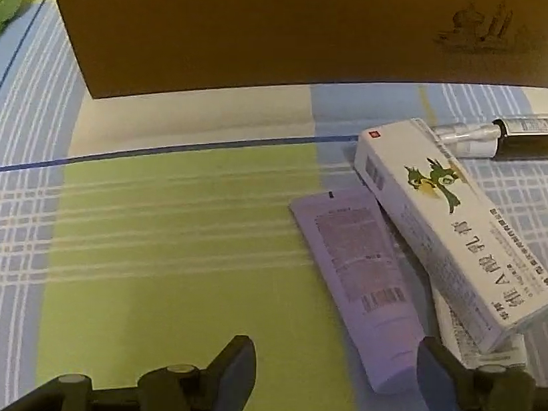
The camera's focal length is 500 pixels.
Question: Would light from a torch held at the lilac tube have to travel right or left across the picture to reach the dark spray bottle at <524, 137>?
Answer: right

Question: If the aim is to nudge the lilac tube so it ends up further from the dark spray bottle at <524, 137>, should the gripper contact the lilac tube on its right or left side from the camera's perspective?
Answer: right

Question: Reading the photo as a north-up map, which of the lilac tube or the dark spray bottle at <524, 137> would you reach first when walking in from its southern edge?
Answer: the lilac tube

